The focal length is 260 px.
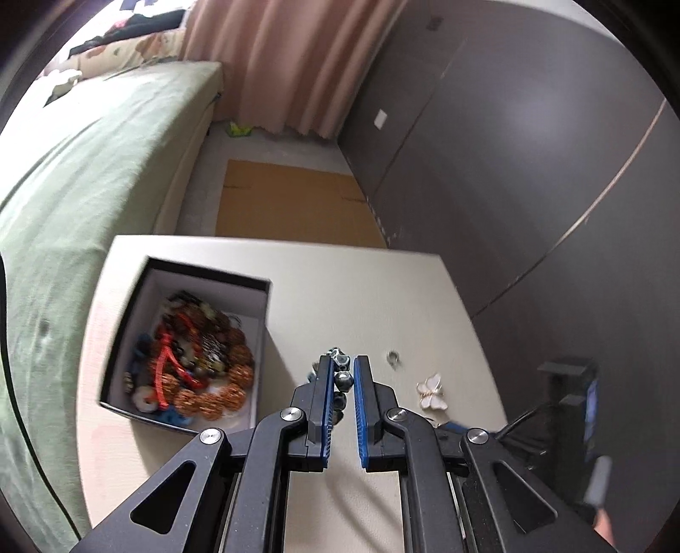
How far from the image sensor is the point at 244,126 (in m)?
1.185

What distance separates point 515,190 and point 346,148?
3.762 ft

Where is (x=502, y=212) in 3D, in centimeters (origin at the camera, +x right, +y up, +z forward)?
(42.2, 22.1, 57.2)

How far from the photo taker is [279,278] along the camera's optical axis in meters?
0.256

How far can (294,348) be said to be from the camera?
22.2 cm

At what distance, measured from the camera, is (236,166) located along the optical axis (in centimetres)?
103.1

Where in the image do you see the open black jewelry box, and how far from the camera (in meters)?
(187, 361), 0.159 meters

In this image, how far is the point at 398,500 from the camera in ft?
0.552

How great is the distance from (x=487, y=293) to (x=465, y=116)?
0.573 metres

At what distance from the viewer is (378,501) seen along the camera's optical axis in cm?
16.5

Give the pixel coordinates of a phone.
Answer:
[573,408]

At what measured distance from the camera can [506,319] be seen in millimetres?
577

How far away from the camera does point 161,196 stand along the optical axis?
421mm

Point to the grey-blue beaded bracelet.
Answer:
(344, 380)

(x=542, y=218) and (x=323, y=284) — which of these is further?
(x=542, y=218)

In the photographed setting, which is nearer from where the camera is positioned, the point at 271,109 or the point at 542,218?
the point at 542,218

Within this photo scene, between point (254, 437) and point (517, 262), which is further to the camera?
point (517, 262)

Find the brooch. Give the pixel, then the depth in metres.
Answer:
(433, 391), 0.241 metres

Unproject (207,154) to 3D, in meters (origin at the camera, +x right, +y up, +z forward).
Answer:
(-0.663, 0.693, 1.019)

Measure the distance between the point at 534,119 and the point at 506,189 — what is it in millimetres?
228

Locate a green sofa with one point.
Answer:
(85,170)

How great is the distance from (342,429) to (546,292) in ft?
1.837
